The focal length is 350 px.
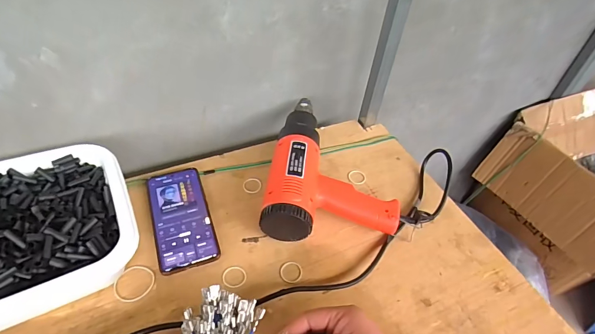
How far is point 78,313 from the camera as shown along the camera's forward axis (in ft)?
1.34

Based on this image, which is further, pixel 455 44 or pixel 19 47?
pixel 455 44

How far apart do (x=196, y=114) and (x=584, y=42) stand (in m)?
1.19

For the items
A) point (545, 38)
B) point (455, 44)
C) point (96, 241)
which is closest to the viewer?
point (96, 241)

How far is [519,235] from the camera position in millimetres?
1262

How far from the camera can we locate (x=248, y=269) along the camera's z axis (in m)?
0.46

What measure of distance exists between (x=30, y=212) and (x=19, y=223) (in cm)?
2.2

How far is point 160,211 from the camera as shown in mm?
504

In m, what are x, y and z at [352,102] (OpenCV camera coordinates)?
(0.118, -0.138, 0.755)

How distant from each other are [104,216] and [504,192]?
1.18m

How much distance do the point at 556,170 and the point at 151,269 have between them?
1136 millimetres

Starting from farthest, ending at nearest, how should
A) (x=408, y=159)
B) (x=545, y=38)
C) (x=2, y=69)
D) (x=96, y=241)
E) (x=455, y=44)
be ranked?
(x=545, y=38), (x=455, y=44), (x=408, y=159), (x=2, y=69), (x=96, y=241)

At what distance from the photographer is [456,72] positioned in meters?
0.84

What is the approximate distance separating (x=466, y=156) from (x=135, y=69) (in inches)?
41.58

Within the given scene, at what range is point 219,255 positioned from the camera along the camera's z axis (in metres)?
0.47

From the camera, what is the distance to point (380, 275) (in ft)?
1.52

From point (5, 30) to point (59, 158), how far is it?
0.16 meters

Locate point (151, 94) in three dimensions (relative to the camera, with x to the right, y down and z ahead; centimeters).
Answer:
(-22.9, -11.3, 55.3)

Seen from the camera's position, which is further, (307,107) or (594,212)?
(594,212)

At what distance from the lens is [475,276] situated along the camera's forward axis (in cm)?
48.0

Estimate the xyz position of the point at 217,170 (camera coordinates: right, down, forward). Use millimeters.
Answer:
(-130, 6, 574)

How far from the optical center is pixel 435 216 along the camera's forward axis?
20.00 inches

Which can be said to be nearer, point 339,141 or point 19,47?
point 19,47
